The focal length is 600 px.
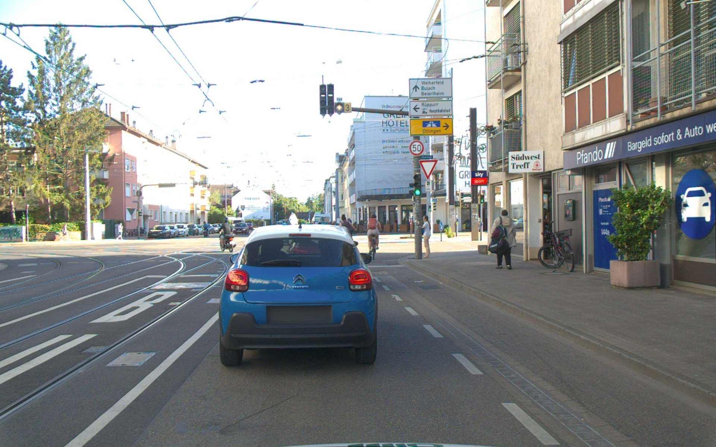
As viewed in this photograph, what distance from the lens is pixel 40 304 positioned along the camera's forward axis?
1139cm

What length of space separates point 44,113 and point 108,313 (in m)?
58.0

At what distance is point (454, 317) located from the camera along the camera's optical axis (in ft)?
32.3

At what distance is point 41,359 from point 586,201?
1225 cm

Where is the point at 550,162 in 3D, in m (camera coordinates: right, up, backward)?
(5.31, 1.57, -17.12)

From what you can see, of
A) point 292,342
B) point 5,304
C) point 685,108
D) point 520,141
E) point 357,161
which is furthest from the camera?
point 357,161

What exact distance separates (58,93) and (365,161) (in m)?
34.0

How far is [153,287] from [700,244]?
11850mm

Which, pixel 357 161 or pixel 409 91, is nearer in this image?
pixel 409 91

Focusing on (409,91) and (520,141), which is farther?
(409,91)

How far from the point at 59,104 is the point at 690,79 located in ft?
199

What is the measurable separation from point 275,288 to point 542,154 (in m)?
13.3

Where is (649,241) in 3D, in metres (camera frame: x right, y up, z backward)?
(5.39, -0.38, -11.39)

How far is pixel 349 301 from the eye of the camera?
6093 millimetres

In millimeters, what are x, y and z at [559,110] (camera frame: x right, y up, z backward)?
(5368, 2863, -16507)

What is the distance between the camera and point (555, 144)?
55.2ft

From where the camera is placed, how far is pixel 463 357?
6.96 meters

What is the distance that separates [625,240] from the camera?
1156 centimetres

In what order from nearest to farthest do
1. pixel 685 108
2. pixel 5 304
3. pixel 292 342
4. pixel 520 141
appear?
pixel 292 342 → pixel 685 108 → pixel 5 304 → pixel 520 141

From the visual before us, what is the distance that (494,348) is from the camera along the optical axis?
754 cm

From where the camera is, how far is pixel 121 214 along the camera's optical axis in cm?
6859

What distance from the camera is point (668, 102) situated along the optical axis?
1042 cm

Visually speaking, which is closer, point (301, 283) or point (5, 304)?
point (301, 283)
